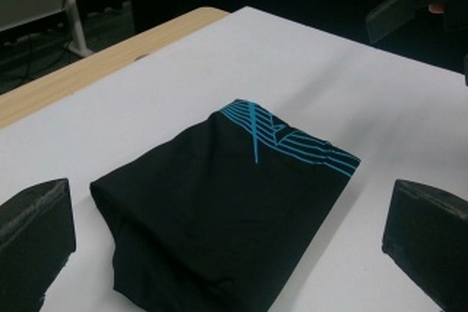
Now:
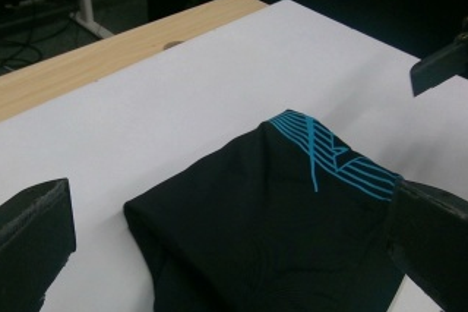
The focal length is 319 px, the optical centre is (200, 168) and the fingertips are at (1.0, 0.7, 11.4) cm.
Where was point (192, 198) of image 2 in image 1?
[145, 175]
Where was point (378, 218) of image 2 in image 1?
[306, 179]
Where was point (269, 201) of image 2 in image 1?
[213, 173]
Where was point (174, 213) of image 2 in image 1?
[130, 187]
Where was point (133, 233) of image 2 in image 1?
[98, 207]
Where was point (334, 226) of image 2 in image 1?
[269, 188]
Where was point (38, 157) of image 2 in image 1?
[23, 158]
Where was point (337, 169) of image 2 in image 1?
[276, 143]
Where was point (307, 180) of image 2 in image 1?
[250, 155]
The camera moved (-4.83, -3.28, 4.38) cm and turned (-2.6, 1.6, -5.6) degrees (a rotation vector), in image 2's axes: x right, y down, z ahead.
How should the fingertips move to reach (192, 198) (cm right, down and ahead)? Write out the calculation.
Match in image 1: (145, 175)
Lens distortion: small
With the camera's turn undone = (145, 175) rotated by (2.6, -1.6, 5.6) degrees = (136, 155)
Disparity in x = 136 − 192 = -56 px
Pixels from centre = 136 − 200 = -64 px
Depth = (focal length × move right − pixels from centre × move ahead) ÷ disparity = (319 × (-4.83) − (-64) × 4.38) ÷ (-56) = (-1540.77 − (-280.32)) ÷ (-56) = -1260.45 ÷ (-56) = 22.5 cm
Right of the camera = (x − centre x) × depth ÷ focal length = (192 − 200) × 22.5 ÷ 319 = -0.6 cm
Down from the camera = (y − centre y) × depth ÷ focal length = (198 − 168) × 22.5 ÷ 319 = 2.1 cm
Offset = (right, down, depth) − fingertips = (-0.6, 2.1, 22.5) − (1.0, 0.7, 11.4) = (-1.6, 1.4, 11.1) cm
Would the fingertips close on that exact spot? no
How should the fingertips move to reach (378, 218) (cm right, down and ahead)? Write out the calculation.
Match in image 1: (306, 179)
Lens distortion: small
With the camera's turn undone = (306, 179) rotated by (2.6, -1.6, 5.6) degrees = (295, 174)
Disparity in x = 295 − 378 = -83 px
Pixels from centre = 295 − 200 = 95 px
Depth = (focal length × move right − pixels from centre × move ahead) ÷ disparity = (319 × (-4.83) − 95 × 4.38) ÷ (-83) = (-1540.77 − 416.1) ÷ (-83) = -1956.87 ÷ (-83) = 23.6 cm
Right of the camera ≈ 13.3 cm
Down from the camera ≈ 3.8 cm
Offset = (right, down, depth) − fingertips = (13.3, 3.8, 23.6) − (1.0, 0.7, 11.4) = (12.3, 3.1, 12.2) cm
Would the fingertips close on that exact spot? no
